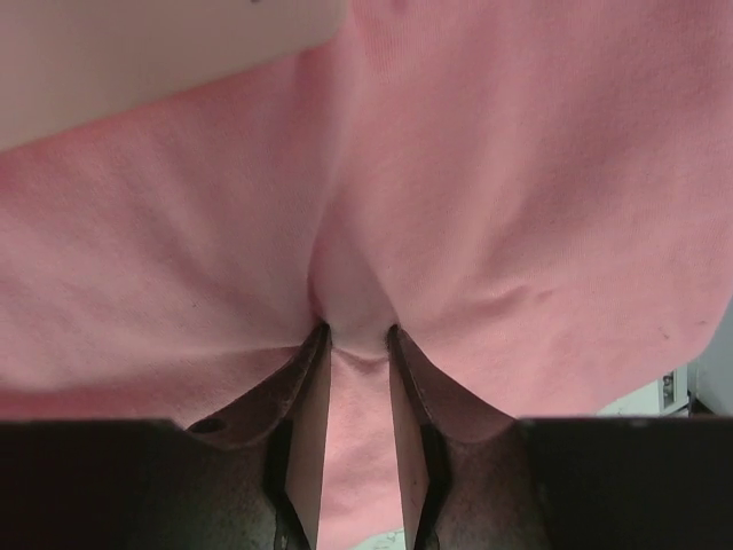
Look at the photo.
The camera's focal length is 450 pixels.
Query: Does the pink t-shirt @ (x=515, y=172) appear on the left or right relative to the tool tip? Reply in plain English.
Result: To line up with the pink t-shirt @ (x=515, y=172), the gripper must shift right.
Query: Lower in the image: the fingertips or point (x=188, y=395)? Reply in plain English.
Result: Point (x=188, y=395) is lower in the image.
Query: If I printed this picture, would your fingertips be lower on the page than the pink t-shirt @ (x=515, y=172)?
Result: Yes.
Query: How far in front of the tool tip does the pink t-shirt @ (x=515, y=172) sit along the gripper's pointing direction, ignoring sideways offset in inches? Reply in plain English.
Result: The fingertips would come level with the pink t-shirt @ (x=515, y=172) after a forward move of 1.4 in.
